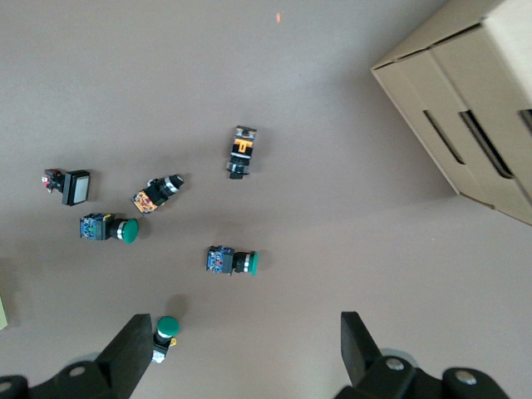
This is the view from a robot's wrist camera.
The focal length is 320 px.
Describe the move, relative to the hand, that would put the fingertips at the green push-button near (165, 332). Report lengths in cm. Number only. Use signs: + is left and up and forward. 15.6, -20.0, 34.8
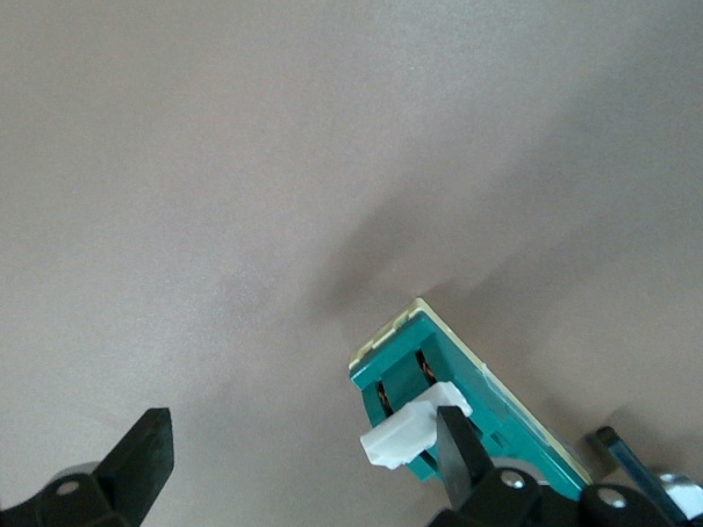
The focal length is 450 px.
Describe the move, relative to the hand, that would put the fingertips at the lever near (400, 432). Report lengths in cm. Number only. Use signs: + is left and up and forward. -3.4, -0.5, -0.5
